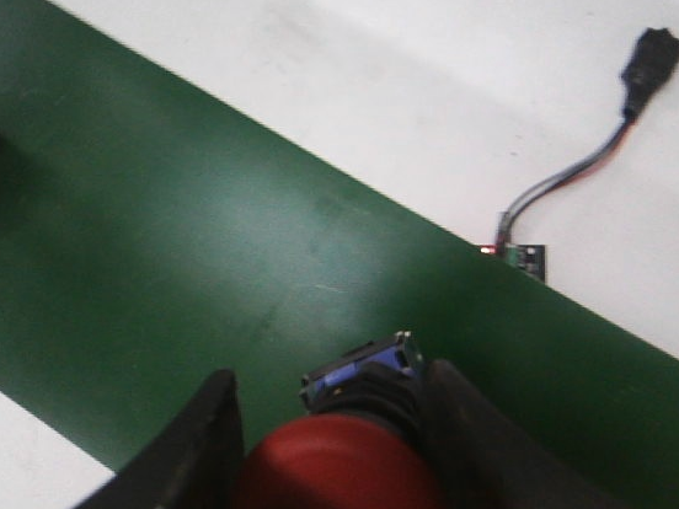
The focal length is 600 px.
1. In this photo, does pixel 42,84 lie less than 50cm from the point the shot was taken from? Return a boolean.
True
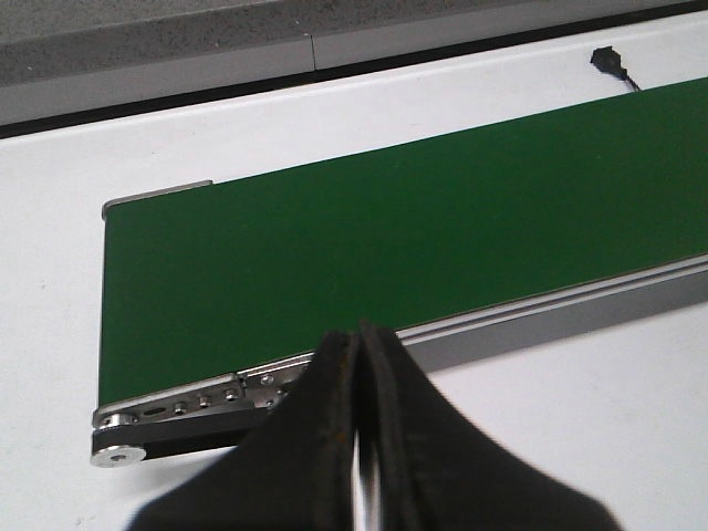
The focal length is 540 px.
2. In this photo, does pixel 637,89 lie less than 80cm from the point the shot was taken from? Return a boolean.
True
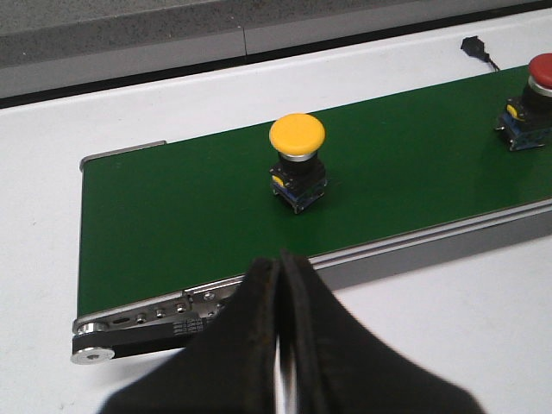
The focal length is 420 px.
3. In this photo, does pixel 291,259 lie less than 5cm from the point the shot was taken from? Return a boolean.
False
